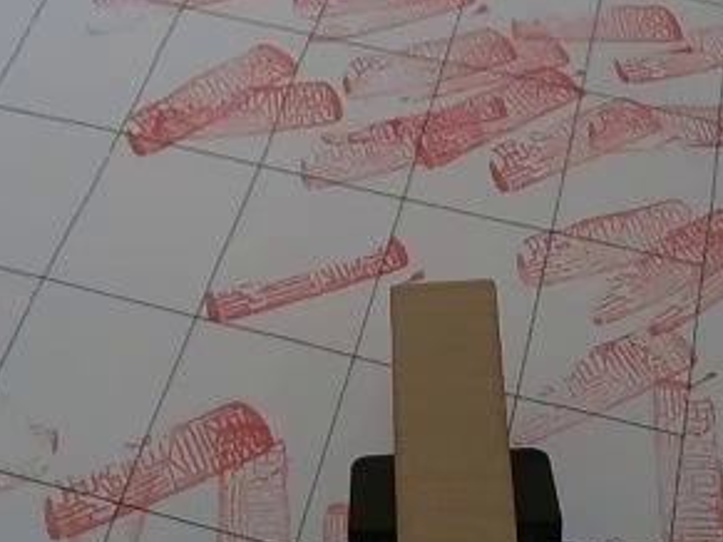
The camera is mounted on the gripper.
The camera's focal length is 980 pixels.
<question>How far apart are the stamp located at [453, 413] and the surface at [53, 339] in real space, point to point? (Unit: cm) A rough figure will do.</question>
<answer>I'd say 9 cm.</answer>
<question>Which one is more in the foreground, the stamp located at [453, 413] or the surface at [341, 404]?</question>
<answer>The stamp located at [453, 413] is nearer the lens.</answer>
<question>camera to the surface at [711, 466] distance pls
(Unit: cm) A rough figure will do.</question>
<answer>That's 19 cm.</answer>
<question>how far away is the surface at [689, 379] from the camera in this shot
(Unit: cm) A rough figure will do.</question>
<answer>20 cm or so.</answer>
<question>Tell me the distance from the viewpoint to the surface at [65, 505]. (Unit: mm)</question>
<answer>Somewhere near 187 mm.</answer>
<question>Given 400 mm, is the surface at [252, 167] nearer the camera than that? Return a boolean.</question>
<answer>True</answer>
